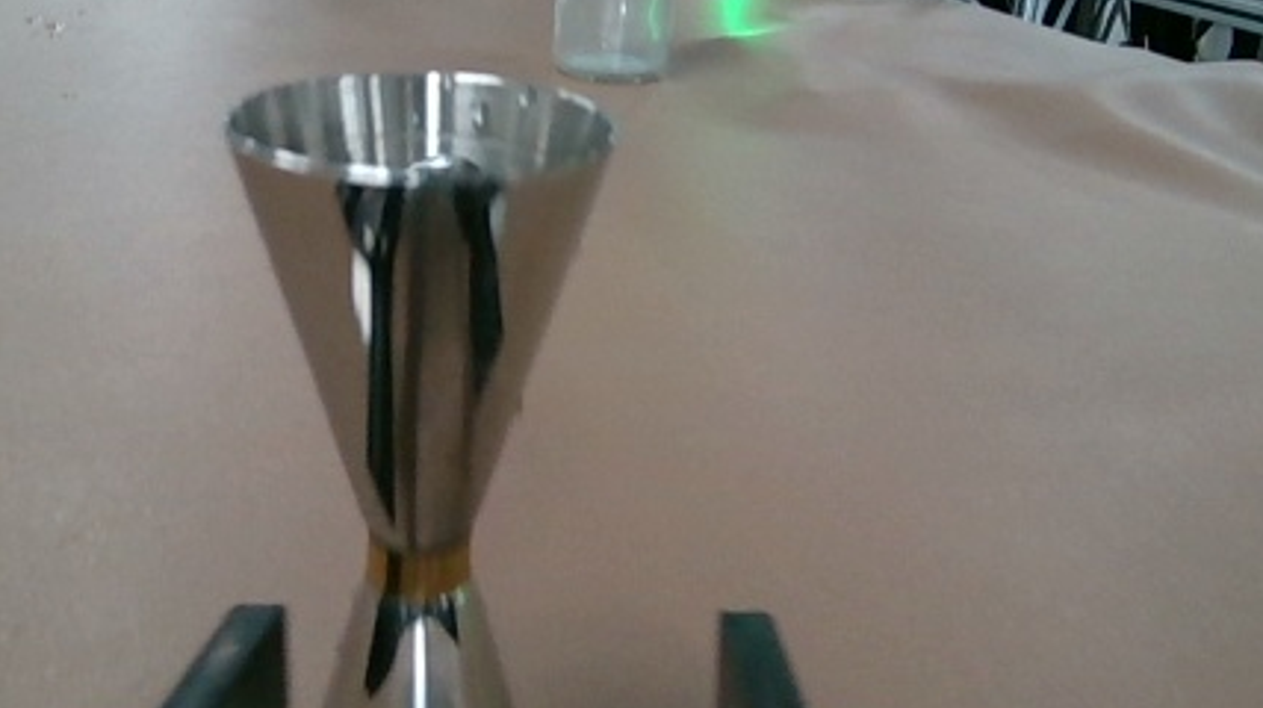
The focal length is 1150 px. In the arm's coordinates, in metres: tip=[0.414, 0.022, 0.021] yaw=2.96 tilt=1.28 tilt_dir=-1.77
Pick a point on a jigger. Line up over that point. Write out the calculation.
Jigger: at (423, 199)
Spot straight below the gripper: (501, 659)
Error right in the image ≈ -0.007 m
Error up in the image ≈ -0.022 m (as if seen from straight overhead; perspective puts the point's pixel above the landing spot)
Image right, in the arm's axes = (cos(yaw), sin(yaw)) = (cos(2.96), sin(2.96)) = (-0.984, 0.181)
Image up, in the arm's axes = (-sin(yaw), cos(yaw)) = (-0.181, -0.984)
Move = error right · image right + error up · image up = -0.007 · (-0.984, 0.181) + (-0.022) · (-0.181, -0.984) = (0.011, 0.020) m
Target = tip + move = (0.414, 0.022) + (0.011, 0.020) = (0.425, 0.042) m
Length of the move = √(0.011² + 0.020²) = 0.023 m
Lined up already (within 0.02 m)? 0.023 ≥ 0.02, so no
